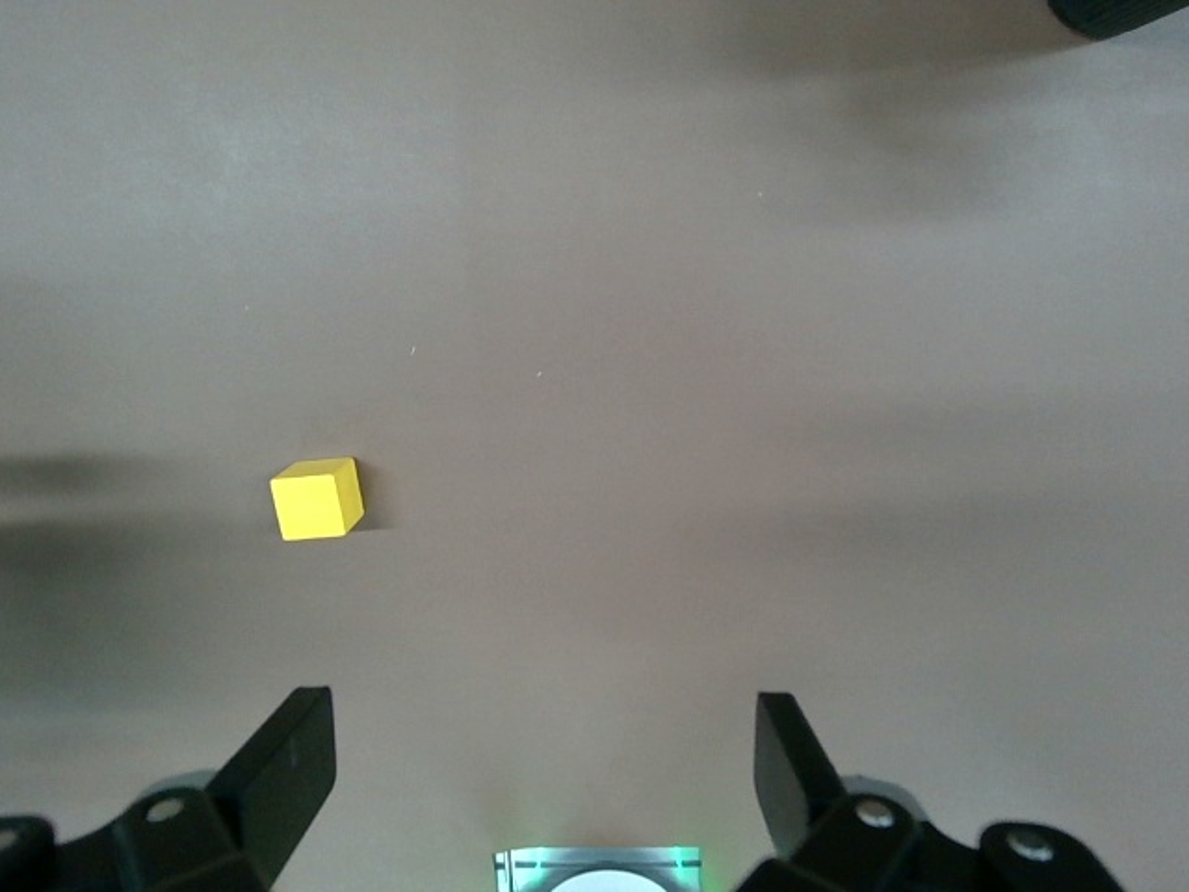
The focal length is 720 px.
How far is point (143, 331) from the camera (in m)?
0.555
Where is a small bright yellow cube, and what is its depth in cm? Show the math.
Position in the image: (316, 493)
Edges: (275, 503), (361, 494)
Span in the image = √((361 - 275)² + (503 - 494)²) = 86 px
Actual span ≈ 6.4 cm
Distance = focal length × actual span / span in the image = 720 × 6.4 / 86 = 53.6 cm
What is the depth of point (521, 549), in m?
0.599
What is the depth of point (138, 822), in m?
0.105
